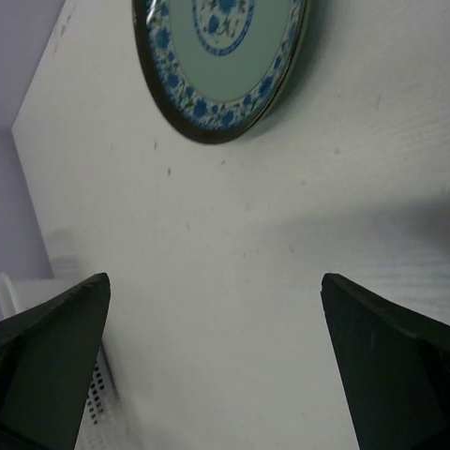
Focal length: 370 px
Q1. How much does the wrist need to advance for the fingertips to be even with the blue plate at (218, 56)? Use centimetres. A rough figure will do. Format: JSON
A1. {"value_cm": 14}

